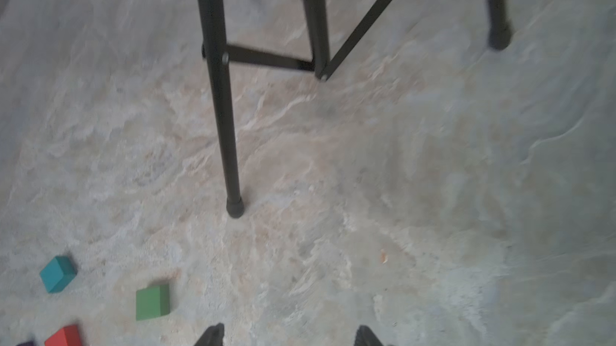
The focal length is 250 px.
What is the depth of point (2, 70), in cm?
48.3
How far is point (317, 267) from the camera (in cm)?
25.4
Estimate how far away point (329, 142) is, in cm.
28.6
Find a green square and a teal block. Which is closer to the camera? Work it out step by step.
Green square: pixel (151, 297), depth ≈ 27.3 cm
Teal block: pixel (59, 272), depth ≈ 30.8 cm
Comparison: 27.3 < 30.8
Closer: green square
